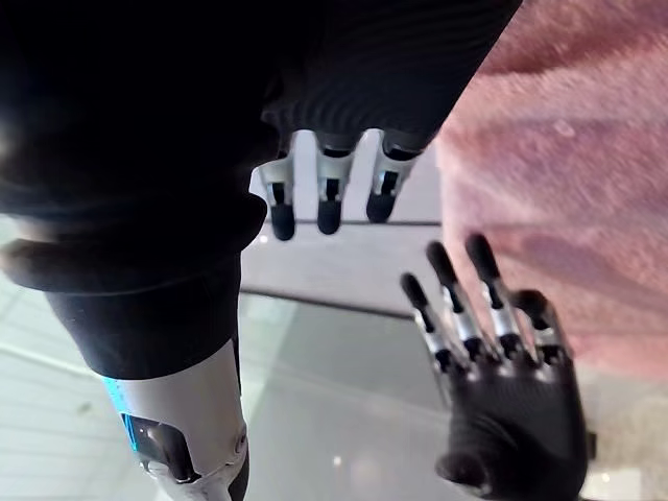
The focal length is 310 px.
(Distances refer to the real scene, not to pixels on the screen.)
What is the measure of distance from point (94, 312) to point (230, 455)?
0.075 m

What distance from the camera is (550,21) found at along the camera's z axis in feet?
0.472

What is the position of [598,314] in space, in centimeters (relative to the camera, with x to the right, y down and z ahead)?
(20.9, 4.1, 23.6)

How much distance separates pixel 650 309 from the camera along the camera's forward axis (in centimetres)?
21.8

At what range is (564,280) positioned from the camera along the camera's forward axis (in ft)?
0.773

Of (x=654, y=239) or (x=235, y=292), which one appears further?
(x=654, y=239)

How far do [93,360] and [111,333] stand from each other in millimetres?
15

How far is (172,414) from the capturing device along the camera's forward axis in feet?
0.267

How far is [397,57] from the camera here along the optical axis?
71mm

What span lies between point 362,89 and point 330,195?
0.296 ft

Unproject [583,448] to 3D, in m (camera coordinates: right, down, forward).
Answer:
(0.203, 0.147, 0.241)

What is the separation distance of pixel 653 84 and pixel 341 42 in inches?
7.15

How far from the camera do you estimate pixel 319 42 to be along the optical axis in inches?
2.49

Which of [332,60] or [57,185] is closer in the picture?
[57,185]

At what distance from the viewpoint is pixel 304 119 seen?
8.1 cm

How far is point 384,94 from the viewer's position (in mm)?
80

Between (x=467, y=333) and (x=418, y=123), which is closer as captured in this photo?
(x=418, y=123)
